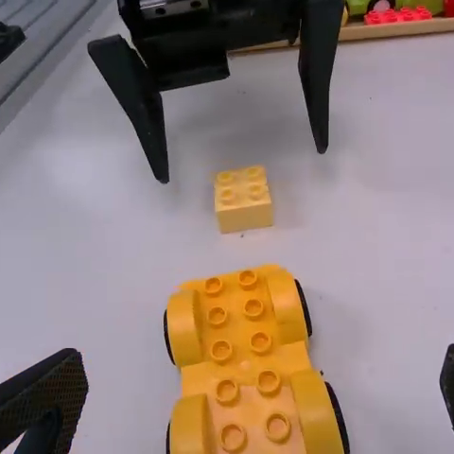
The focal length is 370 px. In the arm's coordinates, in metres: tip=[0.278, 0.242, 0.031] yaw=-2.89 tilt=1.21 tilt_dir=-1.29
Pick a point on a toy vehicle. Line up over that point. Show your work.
Toy vehicle: at (254, 397)
Where the gripper would land: (274, 421)
Error right in the picture: about -0.007 m
Error up in the picture: about 0.009 m
Picture right, in the arm's axes = (cos(yaw), sin(yaw)) = (cos(-2.89), sin(-2.89)) = (-0.969, -0.249)
Picture up, in the arm's axes = (-sin(yaw), cos(yaw)) = (0.249, -0.969)
Move = error right * picture right + error up * picture up = -0.007 * (-0.969, -0.249) + 0.009 * (0.249, -0.969) = (0.009, -0.007) m
New position = tip + move = (0.278, 0.242) + (0.009, -0.007) = (0.287, 0.235) m
Distance to move = sqrt(0.009^2 + (-0.007)^2) = 0.011 m
Lined up before the move (within 0.02 m)? 0.011 < 0.02, so yes
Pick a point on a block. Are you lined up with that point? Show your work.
Block: at (242, 196)
Where the gripper would land: (274, 421)
Error right in the picture: about -0.015 m
Error up in the picture: about 0.119 m
Picture right, in the arm's axes = (cos(yaw), sin(yaw)) = (cos(-2.89), sin(-2.89)) = (-0.969, -0.249)
Picture up, in the arm's axes = (-sin(yaw), cos(yaw)) = (0.249, -0.969)
Move = error right * picture right + error up * picture up = -0.015 * (-0.969, -0.249) + 0.119 * (0.249, -0.969) = (0.044, -0.112) m
New position = tip + move = (0.278, 0.242) + (0.044, -0.112) = (0.322, 0.130) m
Distance to move = sqrt(0.044^2 + (-0.112)^2) = 0.120 m
Lined up (within 0.02 m)? 0.120 >= 0.02, so no
